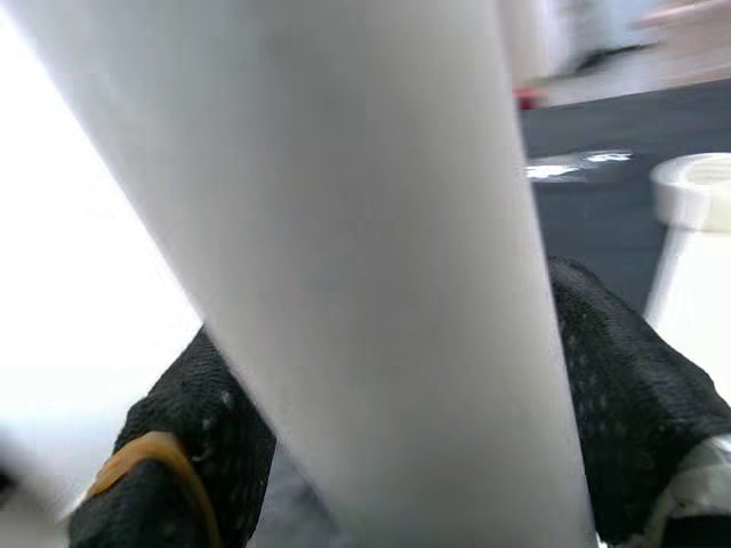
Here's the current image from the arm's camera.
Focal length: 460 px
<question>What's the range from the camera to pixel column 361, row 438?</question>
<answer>Roughly 5.5cm from the viewpoint.</answer>
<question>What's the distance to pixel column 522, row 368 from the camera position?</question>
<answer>Close to 5.5cm.</answer>
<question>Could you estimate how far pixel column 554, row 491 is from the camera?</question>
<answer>Approximately 6.1cm.</answer>
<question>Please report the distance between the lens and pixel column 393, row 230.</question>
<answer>Close to 5.2cm.</answer>
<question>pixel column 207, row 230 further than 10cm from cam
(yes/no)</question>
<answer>No</answer>
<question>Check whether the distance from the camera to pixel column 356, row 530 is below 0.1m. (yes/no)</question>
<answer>Yes</answer>
